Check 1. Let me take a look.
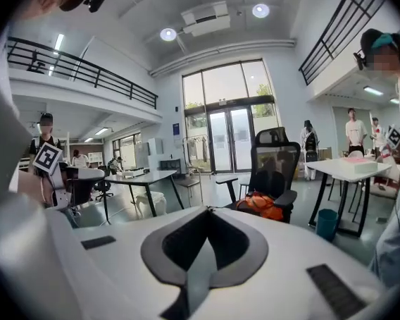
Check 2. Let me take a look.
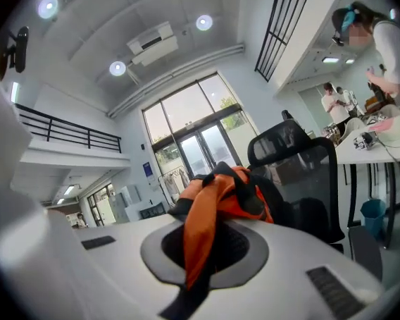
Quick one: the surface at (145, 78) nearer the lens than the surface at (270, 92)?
no
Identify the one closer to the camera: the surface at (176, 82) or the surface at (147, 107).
The surface at (176, 82) sits closer.
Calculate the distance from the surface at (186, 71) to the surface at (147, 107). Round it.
I get 2.3 m.
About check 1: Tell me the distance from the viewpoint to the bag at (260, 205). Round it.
Roughly 0.7 m from the viewpoint.
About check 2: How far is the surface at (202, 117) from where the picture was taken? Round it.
About 3.6 m.
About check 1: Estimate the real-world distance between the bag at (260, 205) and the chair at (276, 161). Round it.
About 0.5 m.
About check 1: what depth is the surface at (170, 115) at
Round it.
4.3 m from the camera.
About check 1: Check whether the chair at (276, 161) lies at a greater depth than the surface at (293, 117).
no
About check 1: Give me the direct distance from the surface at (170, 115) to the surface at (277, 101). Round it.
Straight line: 4.2 m.
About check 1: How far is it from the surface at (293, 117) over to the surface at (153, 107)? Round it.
I get 5.6 m.
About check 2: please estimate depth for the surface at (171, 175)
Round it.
Looks like 3.5 m.
